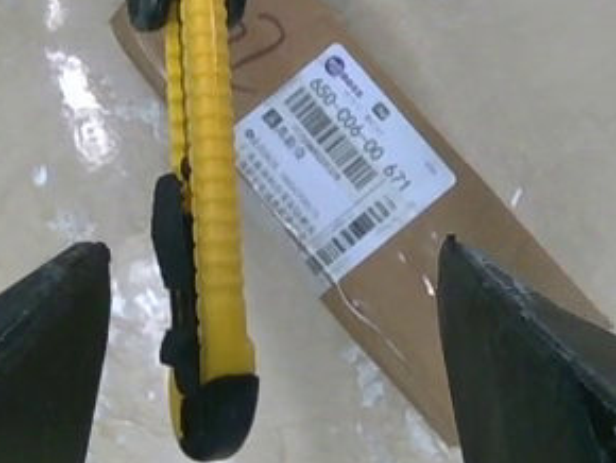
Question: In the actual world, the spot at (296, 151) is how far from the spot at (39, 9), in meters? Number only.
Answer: 0.182

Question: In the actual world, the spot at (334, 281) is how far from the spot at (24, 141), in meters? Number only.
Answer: 0.190

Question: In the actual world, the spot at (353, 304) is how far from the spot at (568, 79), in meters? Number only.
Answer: 0.161

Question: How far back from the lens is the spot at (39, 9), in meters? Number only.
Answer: 0.425

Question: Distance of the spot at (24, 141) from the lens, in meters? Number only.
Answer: 0.423

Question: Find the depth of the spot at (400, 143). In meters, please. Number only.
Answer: 0.336

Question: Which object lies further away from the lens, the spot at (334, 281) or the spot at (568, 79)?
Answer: spot at (568, 79)

